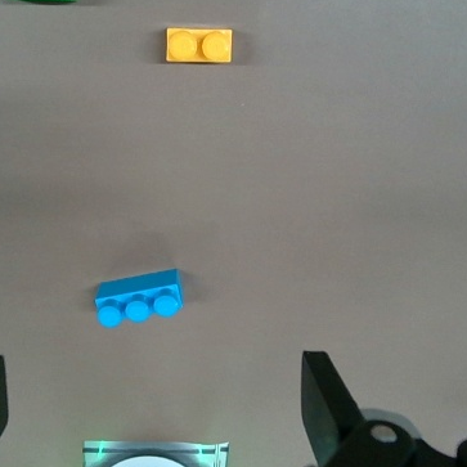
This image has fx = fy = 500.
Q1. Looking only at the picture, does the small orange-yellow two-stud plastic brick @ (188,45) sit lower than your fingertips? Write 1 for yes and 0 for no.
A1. 0.

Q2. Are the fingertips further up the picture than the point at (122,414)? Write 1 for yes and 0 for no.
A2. 1.

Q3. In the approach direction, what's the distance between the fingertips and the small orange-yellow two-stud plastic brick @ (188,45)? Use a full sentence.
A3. Along where the gripper points, the separation between its tips and the small orange-yellow two-stud plastic brick @ (188,45) is 31.9 centimetres.

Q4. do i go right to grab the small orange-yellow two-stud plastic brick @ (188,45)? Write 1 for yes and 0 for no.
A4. 1

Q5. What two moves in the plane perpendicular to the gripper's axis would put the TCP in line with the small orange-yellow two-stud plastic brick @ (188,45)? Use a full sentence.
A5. The in-plane displacement from the gripper axis to the small orange-yellow two-stud plastic brick @ (188,45) amounts to 1.0 centimetres right and 15.6 centimetres up.

